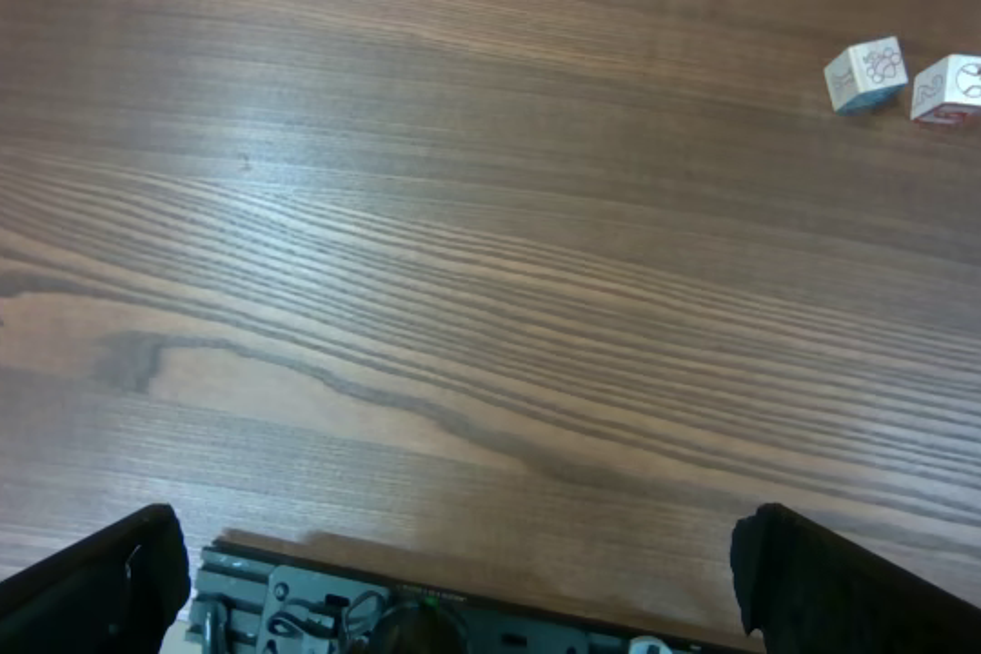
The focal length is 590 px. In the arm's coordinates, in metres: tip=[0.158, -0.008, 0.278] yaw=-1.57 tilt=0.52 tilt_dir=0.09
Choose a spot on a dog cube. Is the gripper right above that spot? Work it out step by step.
Dog cube: at (865, 75)
Spot straight below the gripper: (490, 408)
Gap right in the picture ~ 0.229 m
Gap up in the picture ~ 0.209 m
Picture right, in the arm's axes = (cos(yaw), sin(yaw)) = (cos(-1.57), sin(-1.57)) = (0.001, -1.000)
Picture up, in the arm's axes = (-sin(yaw), cos(yaw)) = (1.000, 0.001)
Move = gap right * picture right + gap up * picture up = 0.229 * (0.001, -1.000) + 0.209 * (1.000, 0.001) = (0.209, -0.229) m
Goal = tip + move = (0.158, -0.008) + (0.209, -0.229) = (0.367, -0.237) m
Length of the move = sqrt(0.209**2 + (-0.229)**2) = 0.310 m
Lined up (within 0.02 m)? 0.310 >= 0.02, so no
